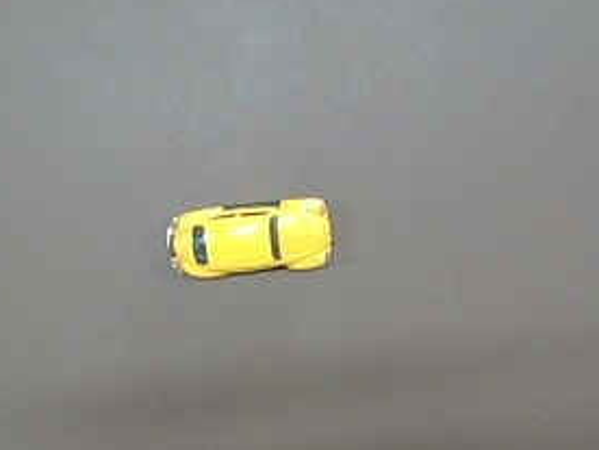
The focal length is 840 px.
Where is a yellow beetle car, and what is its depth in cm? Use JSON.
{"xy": [276, 233], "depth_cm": 55.7}
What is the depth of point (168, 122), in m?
0.566
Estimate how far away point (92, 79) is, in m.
0.561
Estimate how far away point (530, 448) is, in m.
0.603
